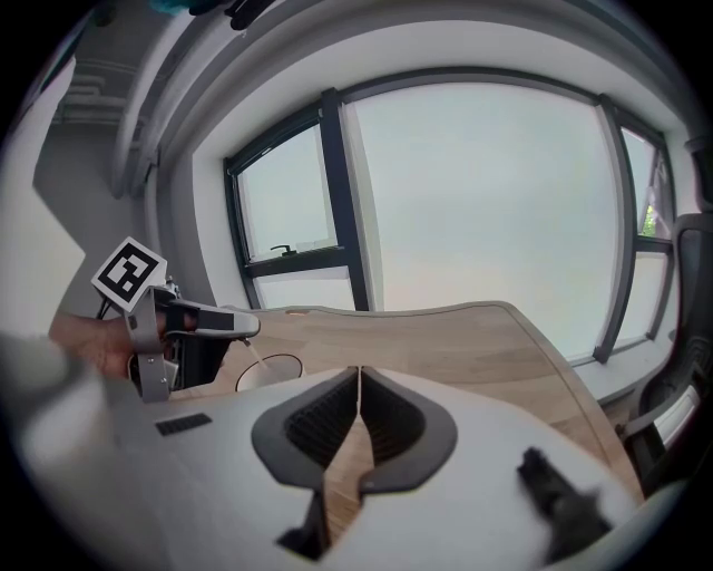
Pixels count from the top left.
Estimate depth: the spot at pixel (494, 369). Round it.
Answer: ~21 centimeters
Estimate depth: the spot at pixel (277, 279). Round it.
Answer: ~112 centimeters
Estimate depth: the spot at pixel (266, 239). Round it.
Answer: ~107 centimeters
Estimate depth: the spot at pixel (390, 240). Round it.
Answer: ~81 centimeters
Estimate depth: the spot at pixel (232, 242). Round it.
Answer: ~106 centimeters
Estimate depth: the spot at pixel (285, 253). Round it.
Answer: ~102 centimeters
